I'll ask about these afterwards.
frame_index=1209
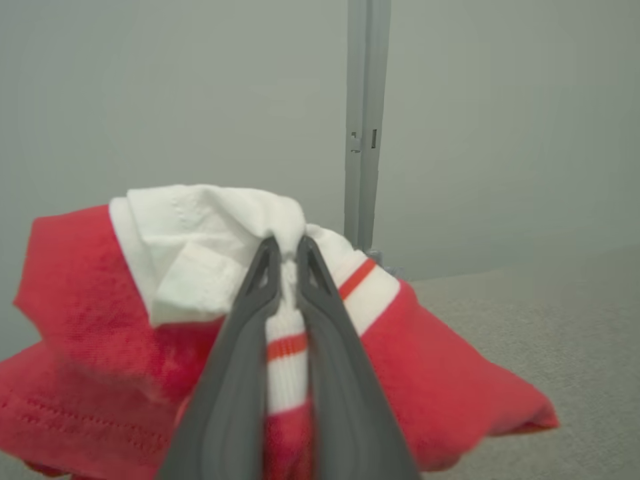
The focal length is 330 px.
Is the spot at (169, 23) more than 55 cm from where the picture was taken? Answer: No.
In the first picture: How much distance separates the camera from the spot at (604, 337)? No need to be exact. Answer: Approximately 35 cm.
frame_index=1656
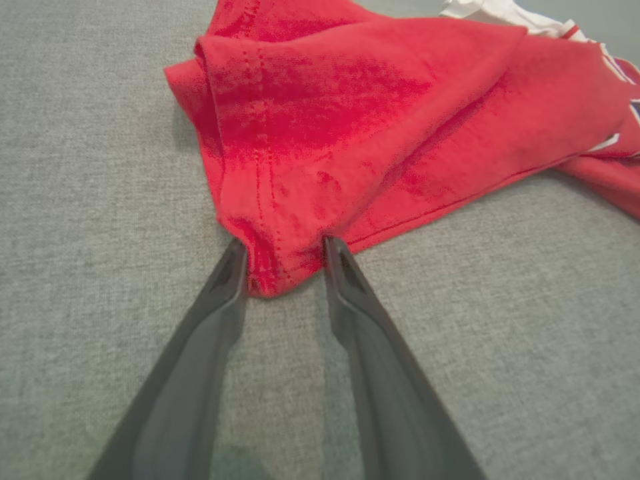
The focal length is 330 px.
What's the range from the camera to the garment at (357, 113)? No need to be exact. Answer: Approximately 12 cm.
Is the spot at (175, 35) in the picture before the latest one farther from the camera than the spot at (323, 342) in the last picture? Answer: Yes.
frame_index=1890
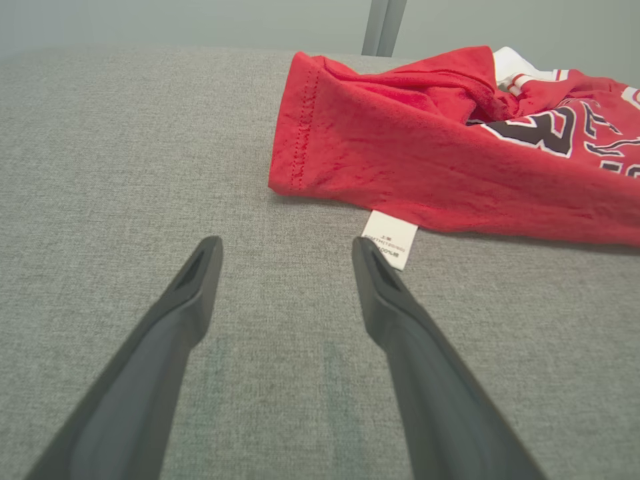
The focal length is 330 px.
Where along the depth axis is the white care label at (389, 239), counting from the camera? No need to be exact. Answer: Approximately 18 cm.
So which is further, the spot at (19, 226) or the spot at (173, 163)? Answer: The spot at (173, 163).
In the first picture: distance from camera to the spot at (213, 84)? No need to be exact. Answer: Approximately 43 cm.
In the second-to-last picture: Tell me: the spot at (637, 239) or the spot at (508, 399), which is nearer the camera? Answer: The spot at (508, 399).
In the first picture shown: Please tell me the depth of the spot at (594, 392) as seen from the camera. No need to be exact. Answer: Approximately 29 cm.
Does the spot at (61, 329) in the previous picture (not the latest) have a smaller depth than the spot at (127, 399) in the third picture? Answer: No.
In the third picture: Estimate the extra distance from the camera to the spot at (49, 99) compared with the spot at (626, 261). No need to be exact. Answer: Approximately 4 cm.
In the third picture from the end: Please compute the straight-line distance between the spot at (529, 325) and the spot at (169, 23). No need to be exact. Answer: Approximately 55 cm.
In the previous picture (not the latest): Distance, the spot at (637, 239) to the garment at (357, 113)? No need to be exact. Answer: Approximately 14 cm.
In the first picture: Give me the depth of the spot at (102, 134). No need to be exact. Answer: Approximately 42 cm.
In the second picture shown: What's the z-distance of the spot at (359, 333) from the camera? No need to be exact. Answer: Approximately 8 cm.
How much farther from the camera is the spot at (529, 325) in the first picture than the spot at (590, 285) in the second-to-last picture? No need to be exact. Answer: 23 cm.
